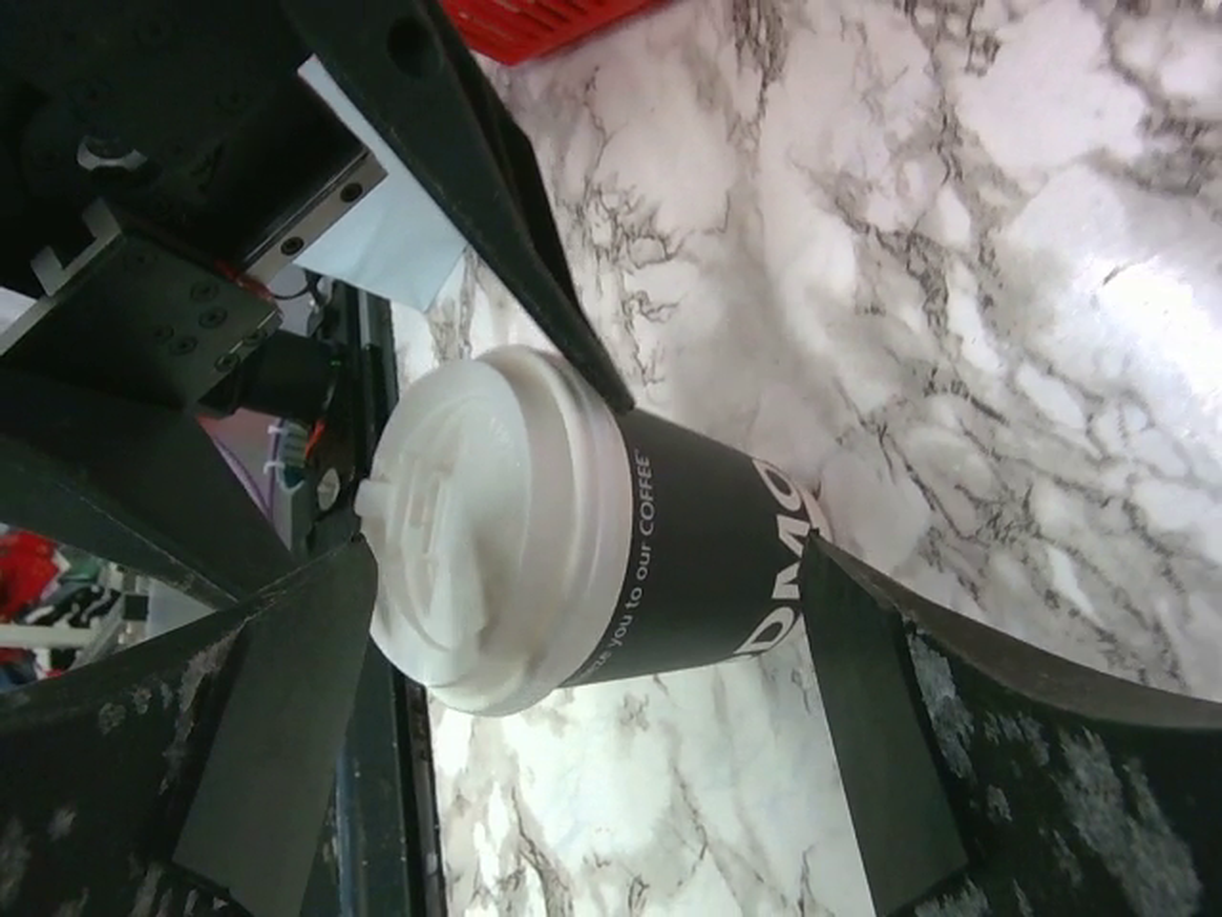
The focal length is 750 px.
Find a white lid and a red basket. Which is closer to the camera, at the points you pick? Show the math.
White lid: pixel (482, 505), depth ≈ 16.5 cm
Red basket: pixel (506, 29), depth ≈ 40.8 cm
Comparison: 16.5 < 40.8
Closer to the camera: white lid
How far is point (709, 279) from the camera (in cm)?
30.3
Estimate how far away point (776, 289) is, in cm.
27.7
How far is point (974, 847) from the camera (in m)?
0.08
